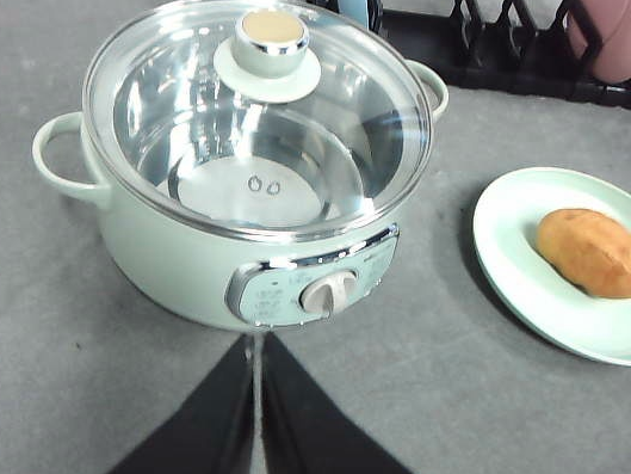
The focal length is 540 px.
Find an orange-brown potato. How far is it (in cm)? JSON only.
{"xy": [587, 245], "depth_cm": 45.3}
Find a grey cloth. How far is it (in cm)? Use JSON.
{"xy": [25, 367], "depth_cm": 39.0}
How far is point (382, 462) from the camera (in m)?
0.077
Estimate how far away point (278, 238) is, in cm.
31.0
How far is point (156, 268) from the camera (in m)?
0.358
